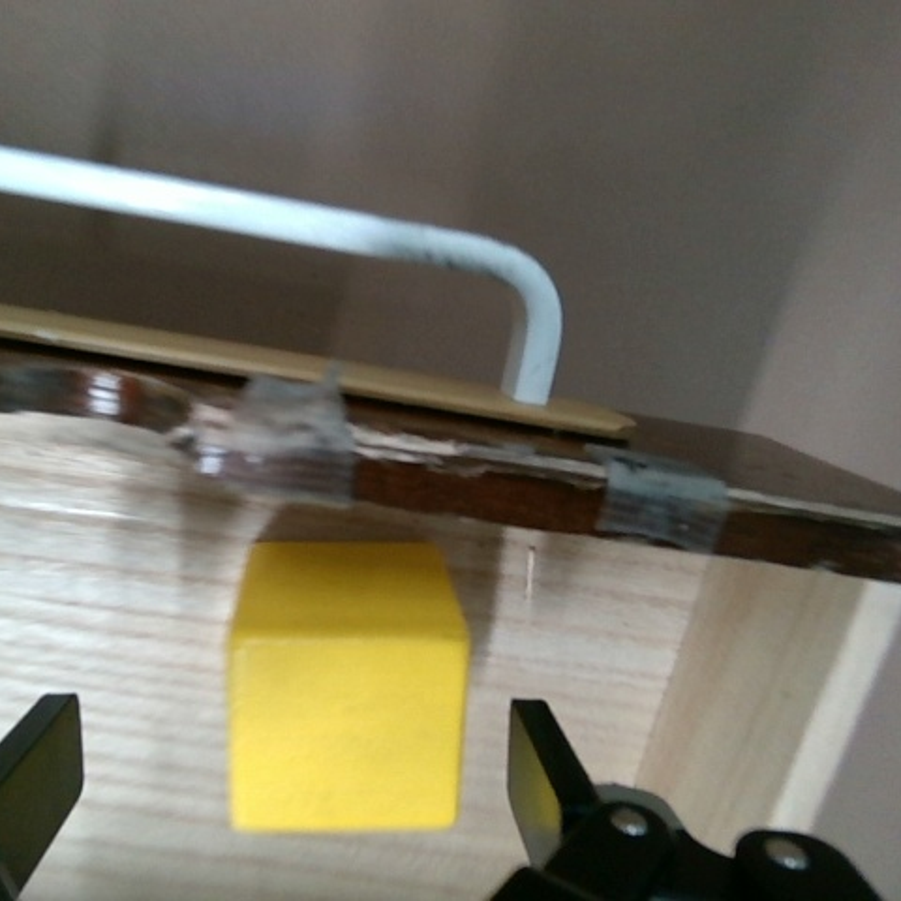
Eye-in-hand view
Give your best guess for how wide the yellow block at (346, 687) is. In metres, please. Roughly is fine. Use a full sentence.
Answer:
The width across the yellow block at (346, 687) works out to 0.05 metres.
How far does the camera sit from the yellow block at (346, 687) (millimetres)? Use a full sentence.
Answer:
The yellow block at (346, 687) sits 148 millimetres from the camera.
